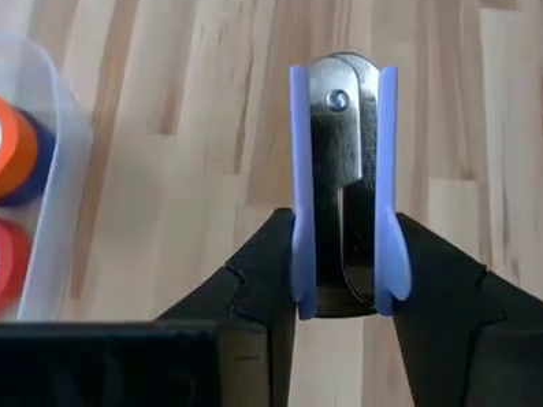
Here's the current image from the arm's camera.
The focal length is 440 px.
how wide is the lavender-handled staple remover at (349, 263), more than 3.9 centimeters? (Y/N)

N.

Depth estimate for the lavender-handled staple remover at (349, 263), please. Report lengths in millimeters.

Estimated at 94 millimeters.

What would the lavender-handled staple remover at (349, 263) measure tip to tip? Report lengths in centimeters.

5.6 centimeters.

